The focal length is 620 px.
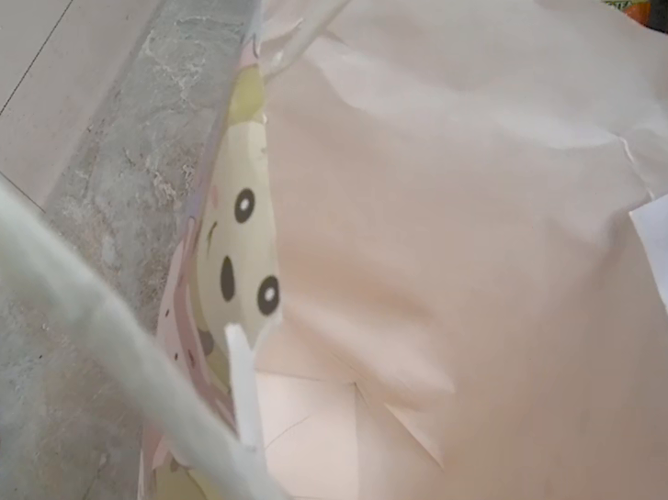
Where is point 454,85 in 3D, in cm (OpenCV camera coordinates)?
(3.8, -5.1, 21.2)

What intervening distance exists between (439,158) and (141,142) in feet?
1.318

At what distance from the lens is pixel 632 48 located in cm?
21.0

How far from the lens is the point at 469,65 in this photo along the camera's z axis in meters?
0.207

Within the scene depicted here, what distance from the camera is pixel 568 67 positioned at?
0.208 metres

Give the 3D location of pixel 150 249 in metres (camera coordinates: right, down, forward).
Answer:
(-0.153, 0.000, 0.490)

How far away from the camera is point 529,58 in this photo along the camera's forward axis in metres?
0.205

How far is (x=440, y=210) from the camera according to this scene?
246mm

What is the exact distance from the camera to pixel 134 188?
0.532 metres

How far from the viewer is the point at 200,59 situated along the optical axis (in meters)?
0.596

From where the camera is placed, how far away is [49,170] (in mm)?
582

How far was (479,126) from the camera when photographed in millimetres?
220

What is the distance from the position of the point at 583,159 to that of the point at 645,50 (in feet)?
0.120

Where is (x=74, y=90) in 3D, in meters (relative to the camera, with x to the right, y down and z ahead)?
(-0.267, -0.151, 0.602)
